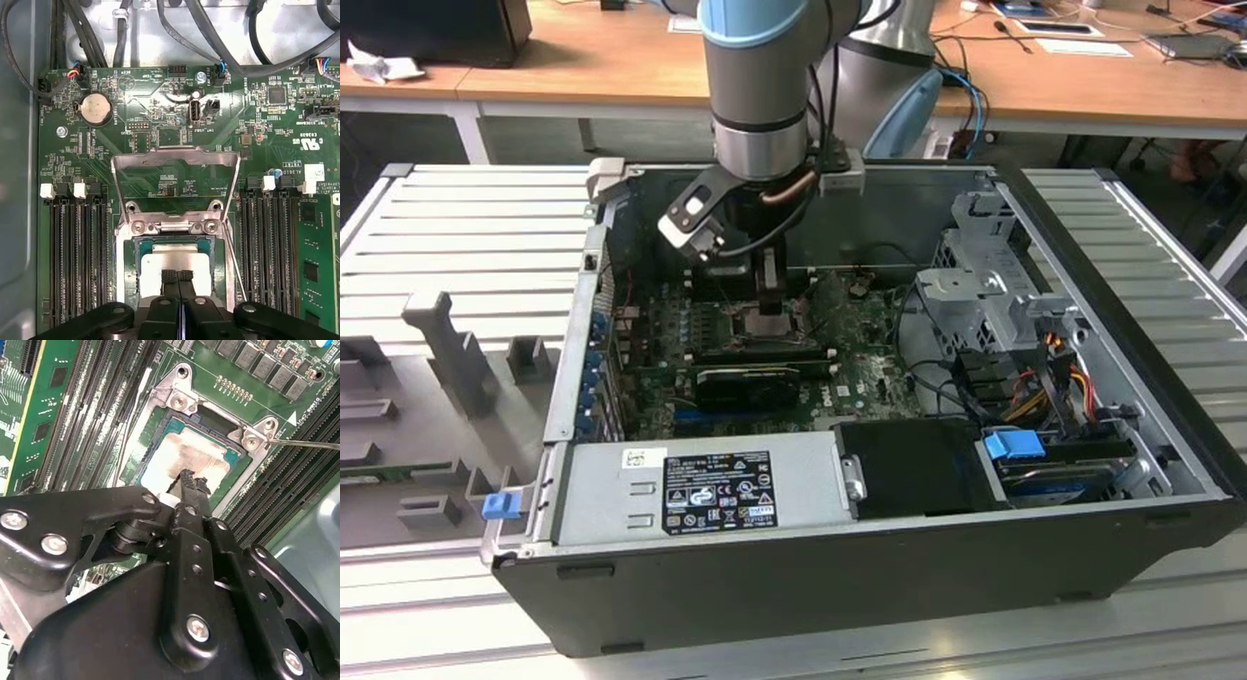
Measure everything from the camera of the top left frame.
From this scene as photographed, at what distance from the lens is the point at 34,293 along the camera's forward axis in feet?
0.582

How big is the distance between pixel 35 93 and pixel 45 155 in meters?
0.041

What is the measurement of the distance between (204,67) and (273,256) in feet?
0.440

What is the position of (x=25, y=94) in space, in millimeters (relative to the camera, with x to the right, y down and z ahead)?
(-92, -48, 175)

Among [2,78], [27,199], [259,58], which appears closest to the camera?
[2,78]

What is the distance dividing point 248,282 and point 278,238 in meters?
0.034

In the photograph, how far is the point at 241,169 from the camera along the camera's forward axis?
7.28 inches

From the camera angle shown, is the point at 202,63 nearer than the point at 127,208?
No

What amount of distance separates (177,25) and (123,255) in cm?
16.9

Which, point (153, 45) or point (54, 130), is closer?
point (54, 130)

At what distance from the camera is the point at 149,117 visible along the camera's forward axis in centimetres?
19.0

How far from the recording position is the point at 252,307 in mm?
107

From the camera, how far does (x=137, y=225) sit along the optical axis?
6.96 inches

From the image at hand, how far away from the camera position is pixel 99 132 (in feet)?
0.617

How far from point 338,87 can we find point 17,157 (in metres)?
0.215

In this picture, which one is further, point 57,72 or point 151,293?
point 57,72

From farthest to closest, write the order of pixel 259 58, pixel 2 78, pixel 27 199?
pixel 259 58 > pixel 27 199 > pixel 2 78

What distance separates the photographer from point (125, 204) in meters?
0.183

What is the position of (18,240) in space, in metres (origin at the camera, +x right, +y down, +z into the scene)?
(-0.091, 0.042, 0.164)

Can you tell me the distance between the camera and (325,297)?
15.4cm

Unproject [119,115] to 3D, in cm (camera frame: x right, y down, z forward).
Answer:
(-3.4, -3.7, 19.0)

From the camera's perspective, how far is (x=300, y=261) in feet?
0.572

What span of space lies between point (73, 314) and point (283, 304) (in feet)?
0.442
